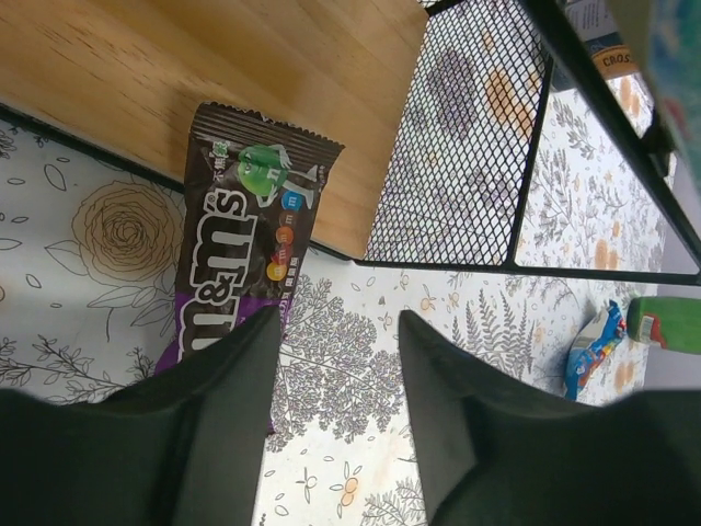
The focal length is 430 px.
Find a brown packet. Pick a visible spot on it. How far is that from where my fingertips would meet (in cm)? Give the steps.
Where the fingertips would meet: pixel (337, 319), depth ≈ 14.9 cm
Brown packet: pixel (256, 170), depth ≈ 16.5 cm
Ahead = object depth - fingertip depth = 16.5 - 14.9 = 1.6 cm
Right of the fingertips ≈ -3.1 cm
Down from the fingertips ≈ -5.5 cm
Total distance = √(ahead² + right² + down²) = √(1.6² + (-3.1)² + (-5.5)²) = 6.5 cm
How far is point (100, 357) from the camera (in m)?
0.162
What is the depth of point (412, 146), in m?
0.269
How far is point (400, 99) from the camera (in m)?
0.238
